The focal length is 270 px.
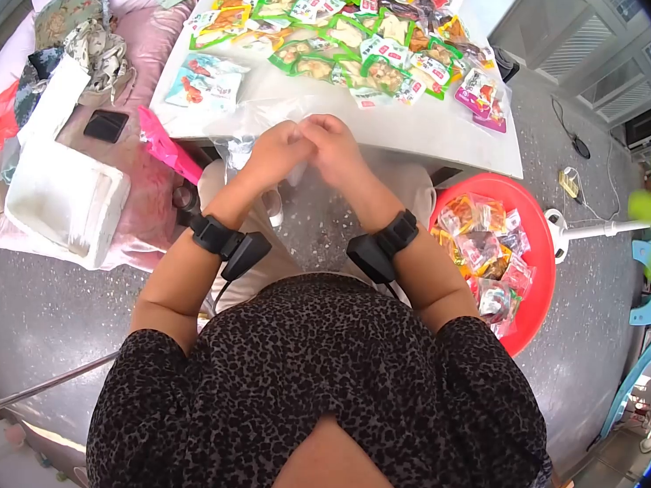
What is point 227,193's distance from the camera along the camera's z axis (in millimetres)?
289

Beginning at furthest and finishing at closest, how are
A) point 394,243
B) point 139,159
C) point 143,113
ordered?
point 139,159
point 143,113
point 394,243

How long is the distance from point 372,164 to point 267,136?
227mm

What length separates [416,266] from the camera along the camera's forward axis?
1.058 ft

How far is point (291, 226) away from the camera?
88.6 centimetres

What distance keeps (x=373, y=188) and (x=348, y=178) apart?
0.108 feet

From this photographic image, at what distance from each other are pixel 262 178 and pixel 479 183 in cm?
83.2

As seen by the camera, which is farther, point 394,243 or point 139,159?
point 139,159

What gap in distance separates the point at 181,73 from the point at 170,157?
181 millimetres

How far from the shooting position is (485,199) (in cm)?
83.5

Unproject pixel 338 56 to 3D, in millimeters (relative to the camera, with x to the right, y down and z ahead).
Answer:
(33, -352, 419)

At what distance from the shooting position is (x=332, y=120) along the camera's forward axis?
0.328 m

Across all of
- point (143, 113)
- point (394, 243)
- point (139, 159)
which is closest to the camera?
point (394, 243)

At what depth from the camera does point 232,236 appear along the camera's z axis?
1.009 ft

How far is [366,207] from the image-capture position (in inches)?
13.00

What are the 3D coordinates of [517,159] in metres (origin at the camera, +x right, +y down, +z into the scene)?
(0.423, -0.181, 0.455)

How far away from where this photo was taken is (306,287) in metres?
0.353

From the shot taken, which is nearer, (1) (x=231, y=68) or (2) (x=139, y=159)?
(1) (x=231, y=68)

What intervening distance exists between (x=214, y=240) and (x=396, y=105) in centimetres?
38.9

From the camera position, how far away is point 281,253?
49.3 cm

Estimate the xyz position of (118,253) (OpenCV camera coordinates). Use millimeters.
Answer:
(-448, 22, 459)

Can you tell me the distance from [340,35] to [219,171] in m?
0.359
